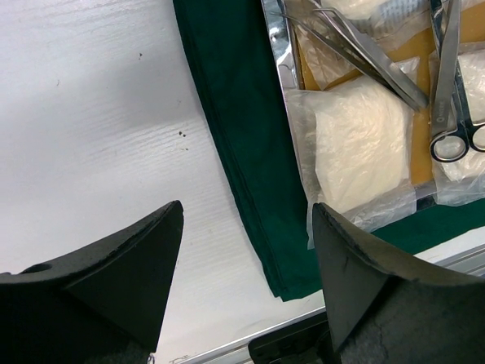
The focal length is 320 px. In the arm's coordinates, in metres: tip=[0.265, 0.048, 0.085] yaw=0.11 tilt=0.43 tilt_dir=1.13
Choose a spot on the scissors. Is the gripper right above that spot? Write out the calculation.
Scissors: at (450, 90)
Spot straight below the gripper: (228, 146)
Error right in the picture ~ 0.150 m
Error up in the picture ~ 0.031 m
Picture right, in the arm's axes = (cos(yaw), sin(yaw)) = (cos(0.11), sin(0.11)) = (0.994, 0.110)
Picture up, in the arm's axes = (-sin(yaw), cos(yaw)) = (-0.110, 0.994)
Move = error right * picture right + error up * picture up = 0.150 * (0.994, 0.110) + 0.031 * (-0.110, 0.994) = (0.146, 0.047) m
New position = tip + move = (0.265, 0.048) + (0.146, 0.047) = (0.411, 0.095) m
Length of the move = sqrt(0.146**2 + 0.047**2) = 0.153 m
Lined up (within 0.02 m)? 0.153 >= 0.02, so no
